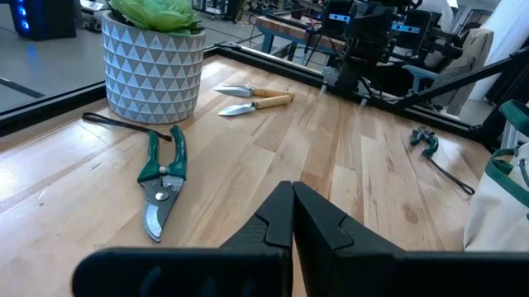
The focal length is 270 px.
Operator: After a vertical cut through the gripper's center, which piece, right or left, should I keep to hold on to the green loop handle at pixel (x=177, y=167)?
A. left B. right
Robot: A
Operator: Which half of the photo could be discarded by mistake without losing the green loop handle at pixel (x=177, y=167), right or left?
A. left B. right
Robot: B
